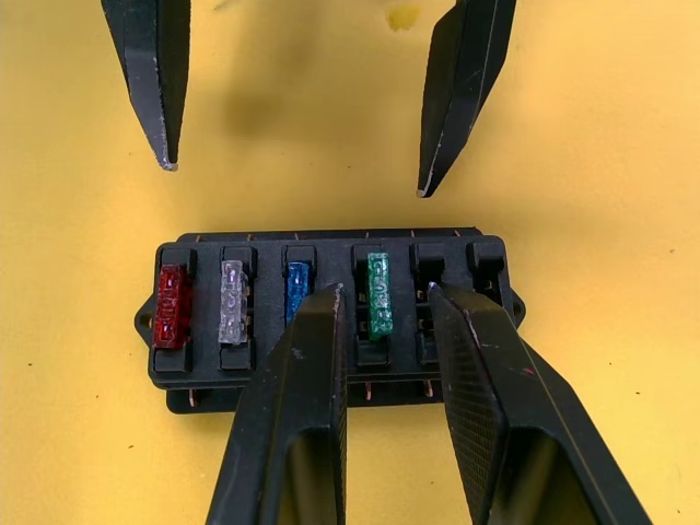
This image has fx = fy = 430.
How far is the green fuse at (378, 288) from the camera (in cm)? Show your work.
Actual size ≈ 2.1 cm
Edges: (377, 251), (381, 336)
Apparent size = √((381 - 377)² + (336 - 251)²) = 85 px
Depth = focal length × actual size / apparent size = 430 × 2.1 / 85 = 10.6 cm
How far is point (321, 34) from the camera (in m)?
0.156
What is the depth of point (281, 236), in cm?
13.0
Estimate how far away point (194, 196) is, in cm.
13.8
